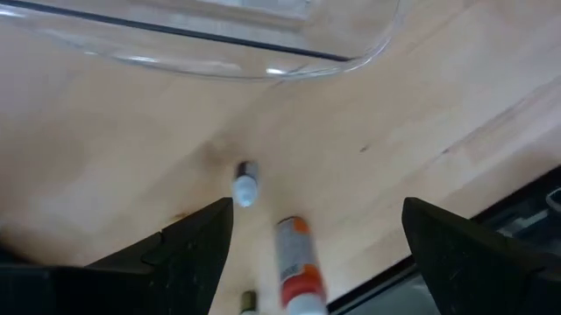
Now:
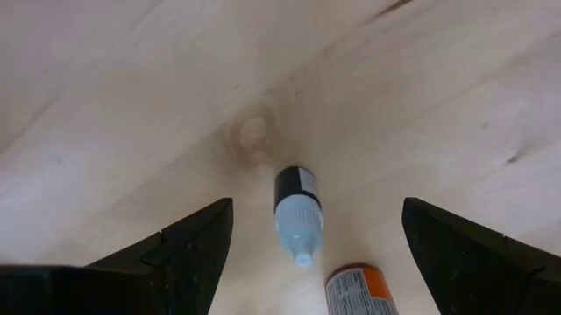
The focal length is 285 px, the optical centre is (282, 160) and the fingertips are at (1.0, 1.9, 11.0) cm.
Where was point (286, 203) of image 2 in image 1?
[238, 179]
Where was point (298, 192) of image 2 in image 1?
[244, 174]
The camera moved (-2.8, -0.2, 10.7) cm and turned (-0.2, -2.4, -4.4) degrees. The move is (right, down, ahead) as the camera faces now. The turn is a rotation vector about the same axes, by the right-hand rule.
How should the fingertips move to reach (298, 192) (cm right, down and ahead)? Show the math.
In image 1: (244, 174)
Lens distortion: small
With the camera's turn undone = (244, 174) rotated by (0.2, 2.4, 4.4) degrees = (255, 170)
Parallax in x = 255 - 298 = -43 px
Pixels from centre = 255 - 282 = -27 px
Depth = (focal length * move right - pixels from centre * move ahead) / parallax = (285 * (-2.8) - (-27) * 10.7) / (-43) = (-798 - (-288.9)) / (-43) = -509.1 / (-43) = 11.8 cm
Right of the camera = (x - centre x) * depth / focal length = (298 - 282) * 11.8 / 285 = 0.7 cm
Down from the camera = (y - centre y) * depth / focal length = (192 - 160) * 11.8 / 285 = 1.3 cm
Offset = (right, down, depth) - fingertips = (0.7, 1.3, 11.8) - (1.0, 1.9, 11.0) = (-0.3, -0.6, 0.8) cm
If I closed now, would that point be between the fingertips? maybe
